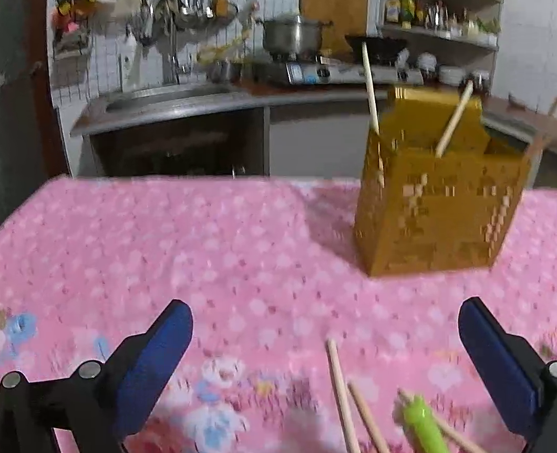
So how far away from us is the point at (214, 348) in this picture (cm)? A rough figure will do. Answer: Around 23 cm
How far back from the lens is the point at (241, 9) (cm)? A rough figure will do. Answer: Around 125 cm
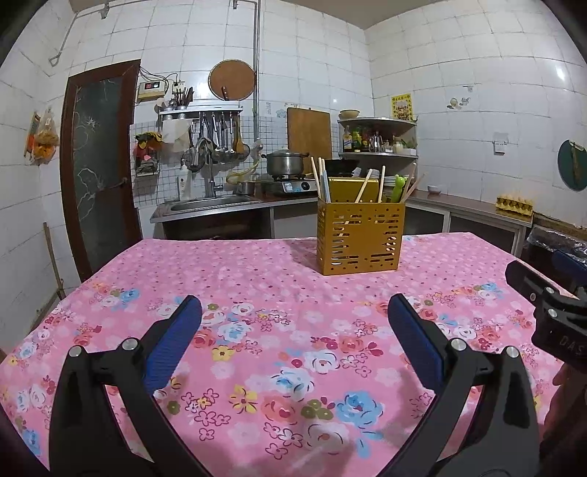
So how far away from us is the point at (446, 96) in this picture (cm)? A rough figure will do. Answer: Around 135 cm
How far back from the lens is the point at (296, 101) (cm)? A rough figure will do. Answer: Around 169 cm
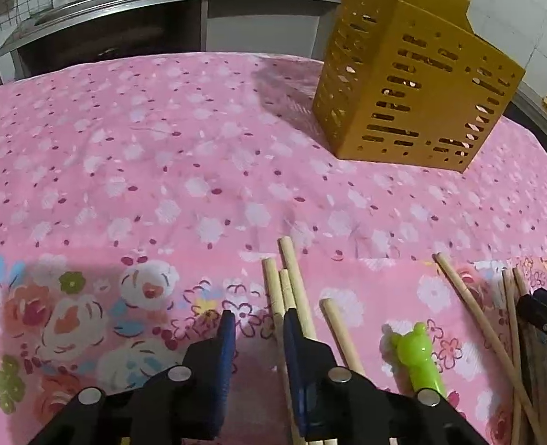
So how far away from us is the point at (68, 138) in this picture (cm)? A rough figure will do. Answer: Around 19 cm
How far back from the lens is the point at (356, 171) (cm)? A rough figure will do. Answer: Around 21 cm
